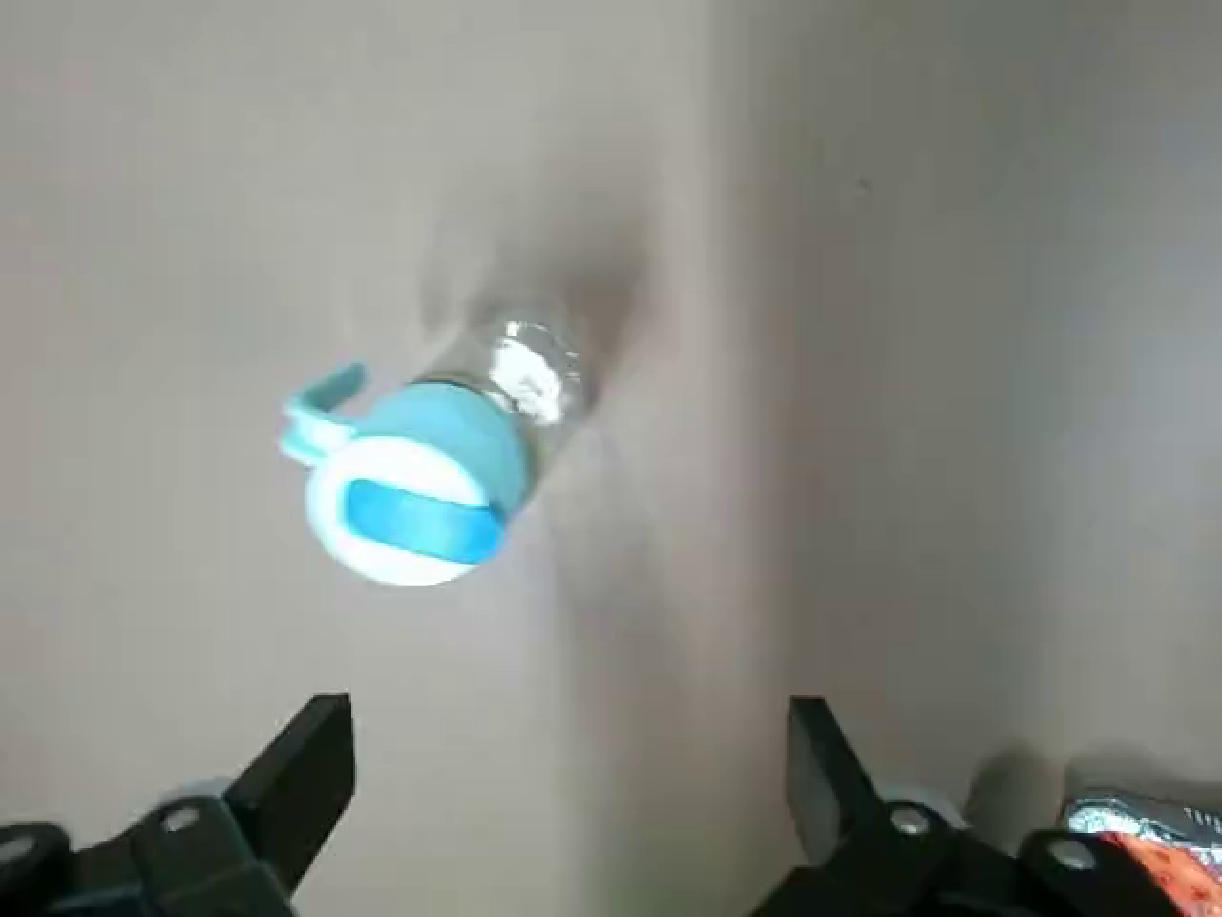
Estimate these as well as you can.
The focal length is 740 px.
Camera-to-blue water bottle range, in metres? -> 0.239 meters
